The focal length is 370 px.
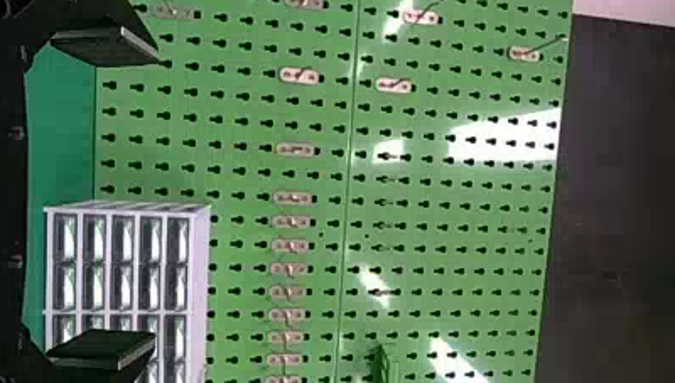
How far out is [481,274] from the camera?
2.777ft

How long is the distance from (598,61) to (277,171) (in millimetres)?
844

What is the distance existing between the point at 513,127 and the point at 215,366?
835mm

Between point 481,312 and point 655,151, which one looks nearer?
point 481,312

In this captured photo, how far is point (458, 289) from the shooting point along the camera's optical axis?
83.4 cm

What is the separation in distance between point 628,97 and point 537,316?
2.000 feet

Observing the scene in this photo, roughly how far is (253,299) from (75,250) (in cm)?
33.6

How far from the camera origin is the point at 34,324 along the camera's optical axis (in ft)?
1.746

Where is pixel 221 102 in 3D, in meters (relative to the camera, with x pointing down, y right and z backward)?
(-0.177, -0.229, -0.718)

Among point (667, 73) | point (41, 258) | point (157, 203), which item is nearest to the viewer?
point (41, 258)

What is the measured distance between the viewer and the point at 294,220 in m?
0.757

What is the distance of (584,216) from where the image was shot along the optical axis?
95.2cm

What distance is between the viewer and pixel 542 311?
95.4cm

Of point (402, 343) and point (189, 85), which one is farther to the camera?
point (402, 343)

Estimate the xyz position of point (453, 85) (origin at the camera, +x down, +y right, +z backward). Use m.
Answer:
(-0.231, 0.252, -0.798)

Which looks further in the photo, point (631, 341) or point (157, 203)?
point (631, 341)

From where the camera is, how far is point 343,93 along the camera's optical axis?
0.759 m

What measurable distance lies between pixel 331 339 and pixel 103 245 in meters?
0.484

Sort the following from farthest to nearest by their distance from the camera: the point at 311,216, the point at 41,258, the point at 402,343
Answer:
the point at 402,343, the point at 311,216, the point at 41,258

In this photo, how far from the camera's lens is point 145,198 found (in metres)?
0.702

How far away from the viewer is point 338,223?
792mm

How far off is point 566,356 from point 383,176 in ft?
2.392

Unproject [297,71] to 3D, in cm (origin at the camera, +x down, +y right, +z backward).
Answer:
(-24.1, -8.0, -73.5)
